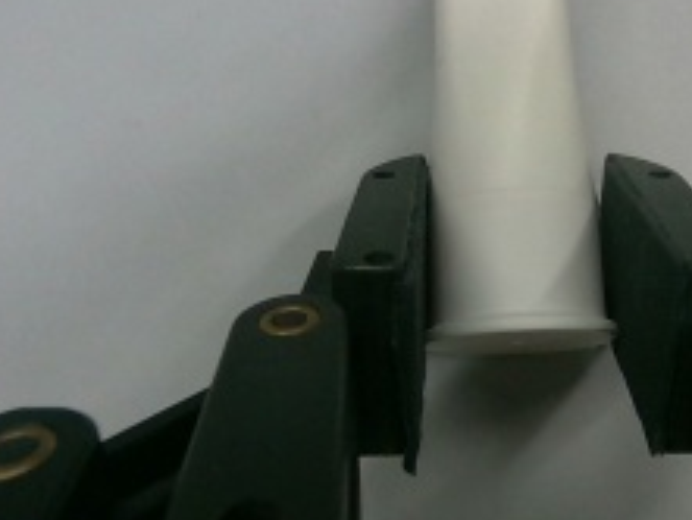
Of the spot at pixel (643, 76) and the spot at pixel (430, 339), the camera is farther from the spot at pixel (643, 76).
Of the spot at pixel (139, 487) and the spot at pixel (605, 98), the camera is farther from the spot at pixel (605, 98).
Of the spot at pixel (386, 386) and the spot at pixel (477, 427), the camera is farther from the spot at pixel (477, 427).
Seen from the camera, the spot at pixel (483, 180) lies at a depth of 0.081m.
